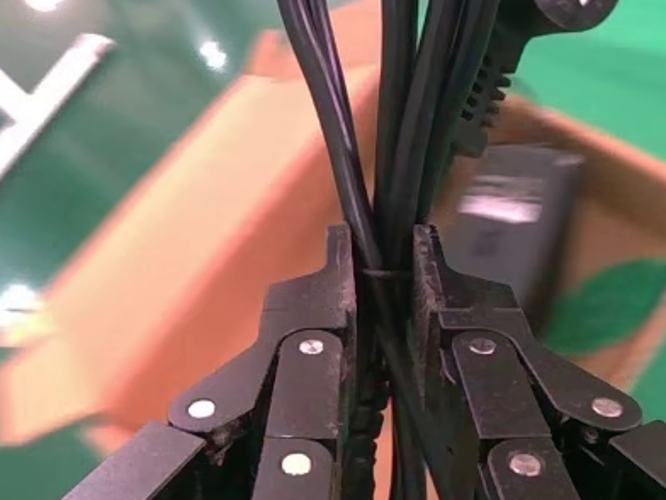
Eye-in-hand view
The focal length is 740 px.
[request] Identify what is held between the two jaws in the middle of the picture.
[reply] It is a bundle of black cables.
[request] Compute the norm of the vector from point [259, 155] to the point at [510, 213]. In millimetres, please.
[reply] 163 mm.
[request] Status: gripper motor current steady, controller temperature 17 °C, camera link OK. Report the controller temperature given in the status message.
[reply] 17 °C
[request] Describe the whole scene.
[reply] A black jointed gripper holds a bundle of black cables upright in the middle of the view. Behind it, out of focus, is an open cardboard box with a dark rectangular object inside. The surface around the box is green and shows bright reflections.
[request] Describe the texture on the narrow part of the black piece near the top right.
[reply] Ribbed, with notched ridges
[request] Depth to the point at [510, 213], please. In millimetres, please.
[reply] 305 mm.
